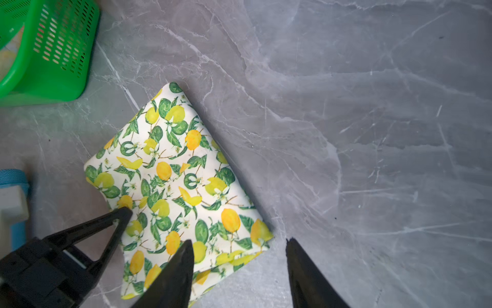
- Please estimate how far the green perforated basket at (53, 53) lies ahead of the gripper tips along its pointing axis.
- Around 238 millimetres
- In the wrist cam view, is the green perforated basket at (53, 53) up or down from where the gripper points, and by how much?
- Up: 94 millimetres
- Which way to the green perforated basket at (53, 53) from the tool tip, left or right?
- Left
